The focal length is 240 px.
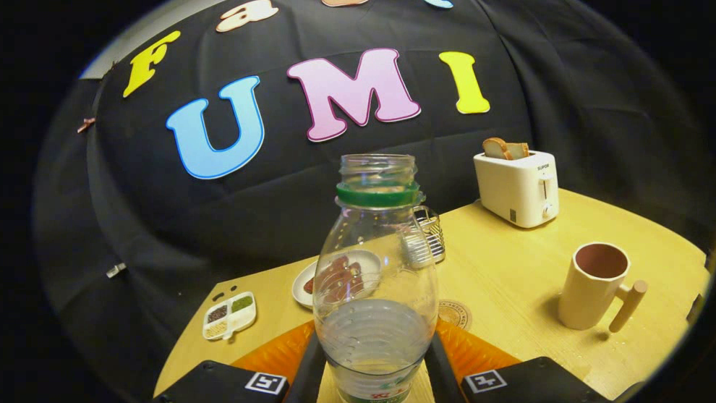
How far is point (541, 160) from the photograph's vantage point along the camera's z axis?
0.373 m

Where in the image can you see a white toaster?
(517, 187)

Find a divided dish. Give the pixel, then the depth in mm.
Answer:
(229, 315), 394 mm

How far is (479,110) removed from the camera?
2.420 feet

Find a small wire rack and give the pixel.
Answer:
(429,234)

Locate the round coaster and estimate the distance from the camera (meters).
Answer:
(455,314), 0.275 meters

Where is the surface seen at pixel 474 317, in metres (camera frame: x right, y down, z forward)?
(0.156, 0.179, 0.257)

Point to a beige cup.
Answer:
[594, 288]

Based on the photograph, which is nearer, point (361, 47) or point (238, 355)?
point (238, 355)

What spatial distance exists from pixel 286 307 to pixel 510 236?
0.505 metres

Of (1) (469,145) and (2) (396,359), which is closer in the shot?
(2) (396,359)

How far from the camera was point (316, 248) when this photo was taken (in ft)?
2.220

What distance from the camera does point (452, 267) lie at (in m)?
0.404

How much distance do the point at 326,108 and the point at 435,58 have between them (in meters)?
0.460

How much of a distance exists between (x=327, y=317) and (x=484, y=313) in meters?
0.274

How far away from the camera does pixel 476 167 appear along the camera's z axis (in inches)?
22.08

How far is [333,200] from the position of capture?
0.662m

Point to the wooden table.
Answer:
(511, 272)

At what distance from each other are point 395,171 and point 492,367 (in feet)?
0.345

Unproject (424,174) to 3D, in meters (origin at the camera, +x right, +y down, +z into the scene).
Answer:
(0.202, -0.100, 0.706)

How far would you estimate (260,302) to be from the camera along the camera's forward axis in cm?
45.7

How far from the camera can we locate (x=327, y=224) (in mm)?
670

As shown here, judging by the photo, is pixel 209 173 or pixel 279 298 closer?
pixel 279 298
